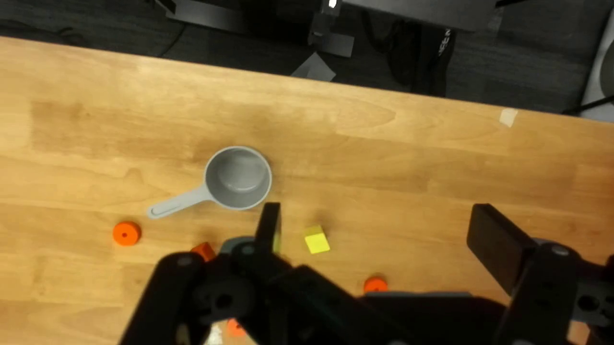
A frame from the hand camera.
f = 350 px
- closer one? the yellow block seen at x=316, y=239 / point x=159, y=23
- The yellow block seen at x=316, y=239.
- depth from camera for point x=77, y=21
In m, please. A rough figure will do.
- 1.09 meters.
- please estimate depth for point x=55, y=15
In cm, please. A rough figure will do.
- 108 centimeters.
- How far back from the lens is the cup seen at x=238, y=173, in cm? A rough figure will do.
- 51 centimeters.
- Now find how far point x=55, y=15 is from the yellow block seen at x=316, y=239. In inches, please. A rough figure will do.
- 45 inches.
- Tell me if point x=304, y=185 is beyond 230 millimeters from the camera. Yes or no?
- Yes.
